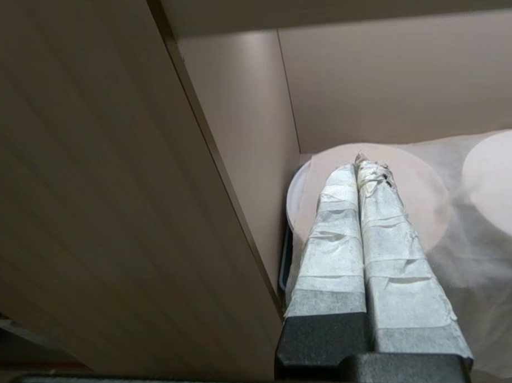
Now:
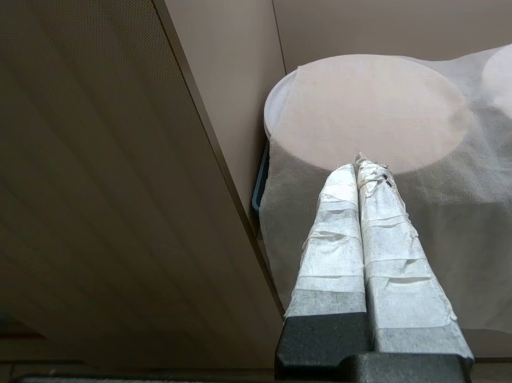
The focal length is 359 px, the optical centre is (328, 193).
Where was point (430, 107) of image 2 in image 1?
[419, 200]
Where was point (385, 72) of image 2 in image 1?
[383, 163]
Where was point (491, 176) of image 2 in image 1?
[464, 265]
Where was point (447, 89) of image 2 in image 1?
[433, 182]
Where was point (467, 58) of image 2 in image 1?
[451, 150]
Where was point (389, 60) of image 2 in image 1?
[386, 150]
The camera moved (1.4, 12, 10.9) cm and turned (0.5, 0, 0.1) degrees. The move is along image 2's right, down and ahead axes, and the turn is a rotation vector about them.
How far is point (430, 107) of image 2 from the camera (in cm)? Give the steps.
Same point in image 1: (419, 200)
Lens distortion: small
Corrected for the turn = (419, 200) rotated by (-0.5, 0, -0.1) degrees = (419, 203)
Disparity in y = 203 - 107 = 96 px
Pixels from centre = 203 - 193 = 10 px
Depth = (focal length * move down - pixels from centre * move ahead) / disparity = (359 * 12 - 10 * 10.9) / 96 = (4308 - 109) / 96 = 4199 / 96 = 43.7 cm
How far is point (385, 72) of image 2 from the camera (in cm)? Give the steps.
Same point in image 1: (383, 163)
Lens distortion: small
Corrected for the turn = (383, 163) rotated by (-0.5, 0, -0.1) degrees = (383, 166)
Disparity in y = 166 - 72 = 94 px
Pixels from centre = 166 - 193 = -27 px
Depth = (focal length * move down - pixels from centre * move ahead) / disparity = (359 * 12 - (-27) * 10.9) / 94 = (4308 - (-294.3)) / 94 = 4602.3 / 94 = 49.0 cm
